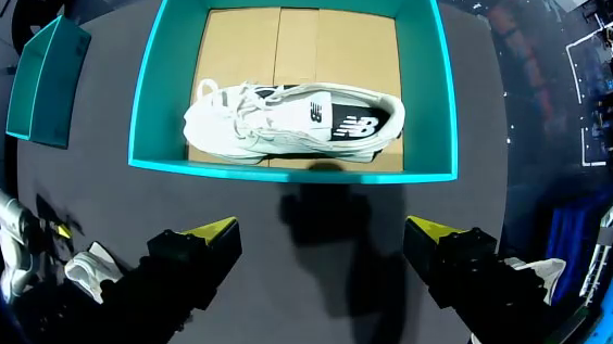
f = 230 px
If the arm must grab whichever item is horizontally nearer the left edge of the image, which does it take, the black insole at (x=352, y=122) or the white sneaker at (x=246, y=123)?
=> The white sneaker
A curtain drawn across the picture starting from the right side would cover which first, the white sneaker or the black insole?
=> The black insole
